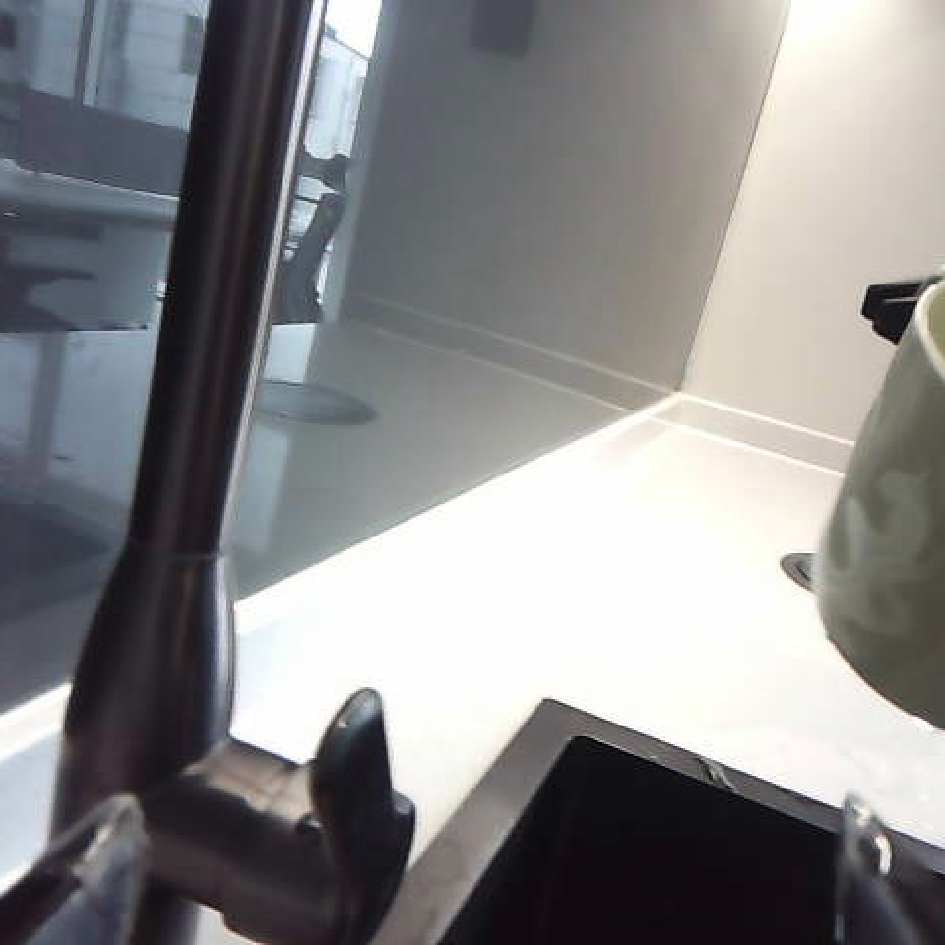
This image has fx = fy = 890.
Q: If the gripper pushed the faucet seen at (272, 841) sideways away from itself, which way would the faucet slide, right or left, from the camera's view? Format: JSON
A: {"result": "left"}
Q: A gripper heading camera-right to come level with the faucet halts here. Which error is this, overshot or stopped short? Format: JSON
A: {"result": "overshot"}
